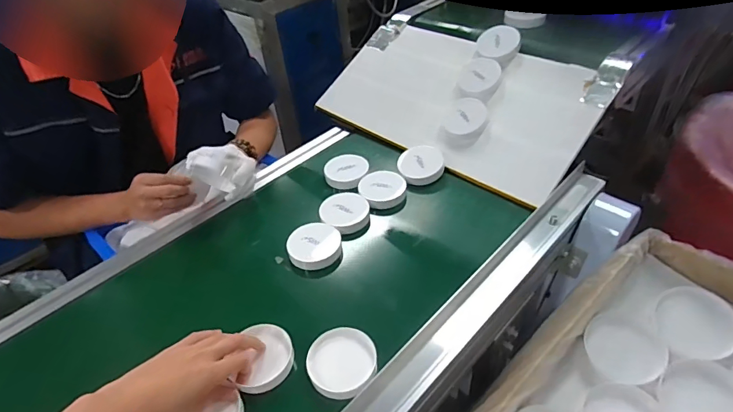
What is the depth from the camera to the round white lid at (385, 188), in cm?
72.5
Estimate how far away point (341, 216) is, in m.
0.679
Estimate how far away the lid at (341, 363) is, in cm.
49.4
